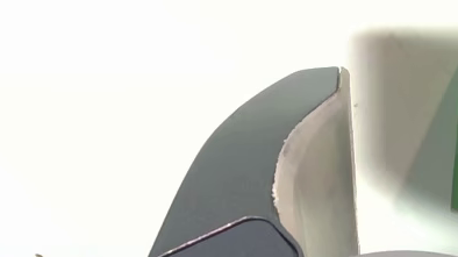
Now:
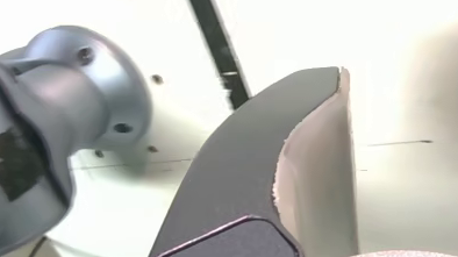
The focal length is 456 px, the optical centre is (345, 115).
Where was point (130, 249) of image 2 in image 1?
out of view
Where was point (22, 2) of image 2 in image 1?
out of view
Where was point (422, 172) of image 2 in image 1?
out of view
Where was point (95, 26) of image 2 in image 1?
out of view
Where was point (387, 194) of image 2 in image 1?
out of view
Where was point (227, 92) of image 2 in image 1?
out of view
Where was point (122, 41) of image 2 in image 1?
out of view
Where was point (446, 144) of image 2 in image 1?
out of view
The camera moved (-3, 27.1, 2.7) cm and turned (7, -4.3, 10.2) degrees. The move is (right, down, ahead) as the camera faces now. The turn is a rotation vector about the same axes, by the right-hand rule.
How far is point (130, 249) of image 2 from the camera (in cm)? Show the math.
Same point in image 1: out of view, so can't triangulate
Depth by eye ≈ 45.6 cm
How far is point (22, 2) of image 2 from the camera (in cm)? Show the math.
Same point in image 1: out of view, so can't triangulate
Depth by eye ≈ 33.5 cm
